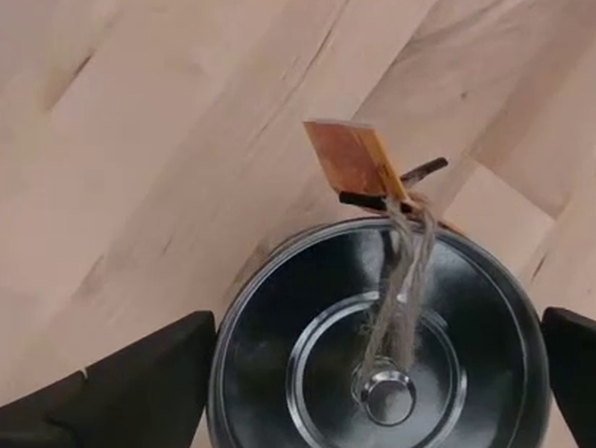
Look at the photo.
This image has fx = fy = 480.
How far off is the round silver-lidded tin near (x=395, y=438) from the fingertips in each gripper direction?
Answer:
Estimate: 0.2 centimetres right, 1.7 centimetres down and 1.6 centimetres back.
